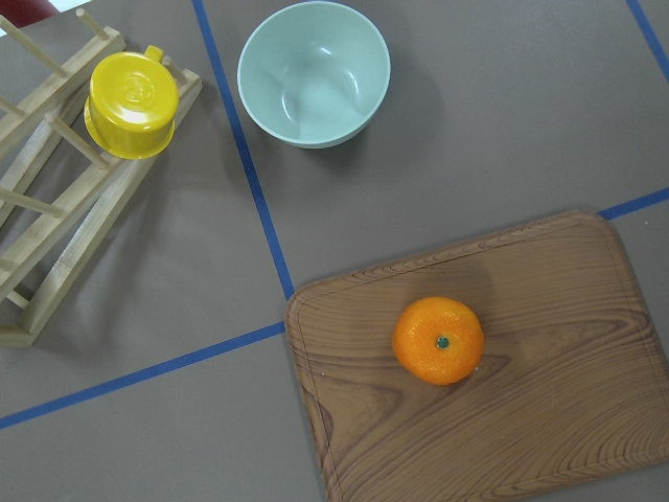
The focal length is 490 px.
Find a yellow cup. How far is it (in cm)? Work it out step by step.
Location: (130, 106)
Edge pixels: (132, 52), (132, 159)
Size in pixels = 159 − 52 = 107 px
Physical size ≈ 8.9 cm
Distance from the camera = focal length × physical size ÷ size in pixels = 490 × 8.9 ÷ 107 = 40.8 cm
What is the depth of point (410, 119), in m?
0.467
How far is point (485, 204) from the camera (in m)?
0.447
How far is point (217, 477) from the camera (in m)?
0.427
